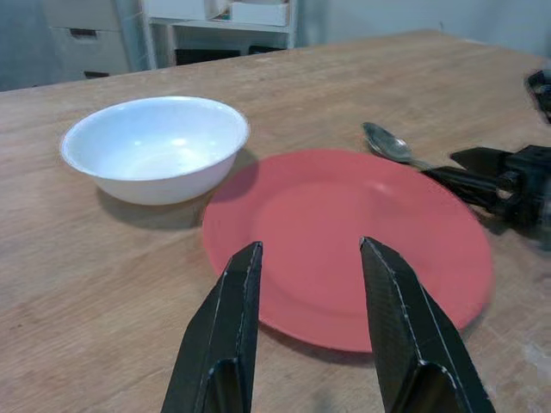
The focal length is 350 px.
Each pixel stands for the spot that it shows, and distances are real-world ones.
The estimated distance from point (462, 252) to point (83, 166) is twenty-nine centimetres.
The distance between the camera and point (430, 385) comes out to seven centimetres.
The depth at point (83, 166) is twenty-eight centimetres.
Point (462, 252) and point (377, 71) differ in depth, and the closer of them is point (462, 252).
